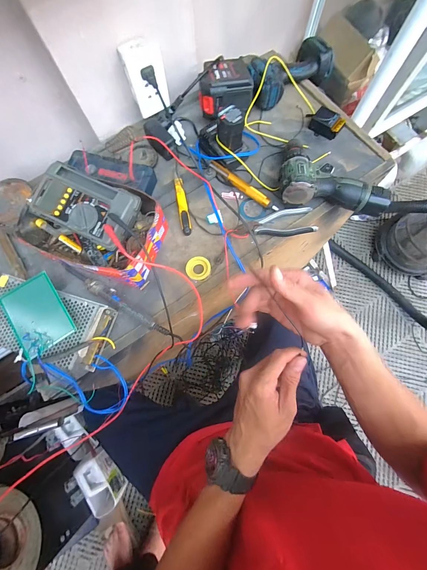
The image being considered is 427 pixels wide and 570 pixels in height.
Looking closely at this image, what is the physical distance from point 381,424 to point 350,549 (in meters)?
0.155

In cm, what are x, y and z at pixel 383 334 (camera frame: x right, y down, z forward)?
(76.7, 22.4, 114.7)

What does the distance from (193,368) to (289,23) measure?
1.199m

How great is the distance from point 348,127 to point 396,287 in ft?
2.952

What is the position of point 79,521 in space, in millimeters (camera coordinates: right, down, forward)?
(-349, 615, 661)

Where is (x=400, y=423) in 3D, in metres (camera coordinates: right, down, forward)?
(0.235, 0.175, 0.320)

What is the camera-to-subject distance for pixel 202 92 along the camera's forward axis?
520 mm

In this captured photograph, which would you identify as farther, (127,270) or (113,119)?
(113,119)

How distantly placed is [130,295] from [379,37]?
106.8 cm

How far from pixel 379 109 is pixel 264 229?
1.208 feet

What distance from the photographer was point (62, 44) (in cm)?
43.1

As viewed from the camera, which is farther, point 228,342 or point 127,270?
point 228,342

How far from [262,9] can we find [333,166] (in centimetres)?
48.9

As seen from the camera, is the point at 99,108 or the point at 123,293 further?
the point at 99,108

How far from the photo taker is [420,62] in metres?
0.441

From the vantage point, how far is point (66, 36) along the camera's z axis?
0.427 meters

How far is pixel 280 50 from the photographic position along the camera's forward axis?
0.775 meters

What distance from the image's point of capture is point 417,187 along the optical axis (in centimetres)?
129.3

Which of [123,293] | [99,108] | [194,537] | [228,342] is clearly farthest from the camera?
[228,342]

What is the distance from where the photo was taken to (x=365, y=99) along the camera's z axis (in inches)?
26.30

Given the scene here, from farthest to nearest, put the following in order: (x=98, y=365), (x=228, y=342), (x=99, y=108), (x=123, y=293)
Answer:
(x=228, y=342), (x=99, y=108), (x=123, y=293), (x=98, y=365)

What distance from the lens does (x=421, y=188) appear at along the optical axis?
4.226 feet

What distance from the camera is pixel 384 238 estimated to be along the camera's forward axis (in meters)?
1.115
